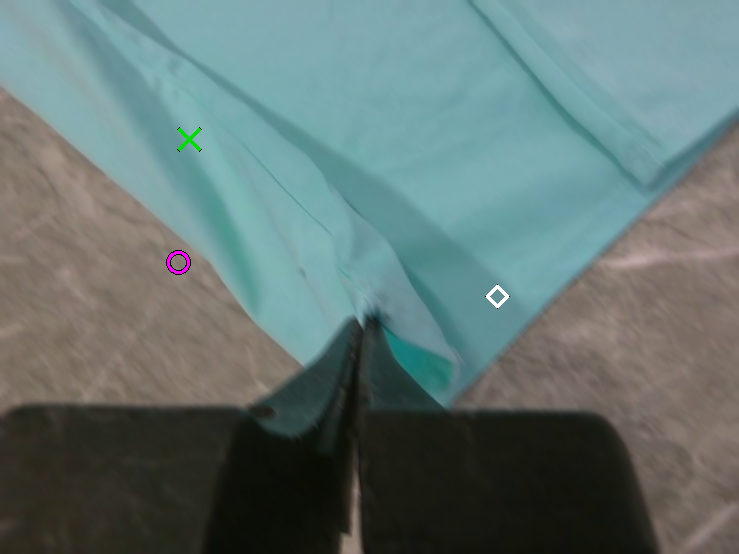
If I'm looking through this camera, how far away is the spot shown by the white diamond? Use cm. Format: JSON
{"value_cm": 22.6}
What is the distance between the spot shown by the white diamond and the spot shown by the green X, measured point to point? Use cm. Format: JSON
{"value_cm": 17.2}
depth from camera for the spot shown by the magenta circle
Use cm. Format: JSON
{"value_cm": 25.2}
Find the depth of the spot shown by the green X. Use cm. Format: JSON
{"value_cm": 22.6}
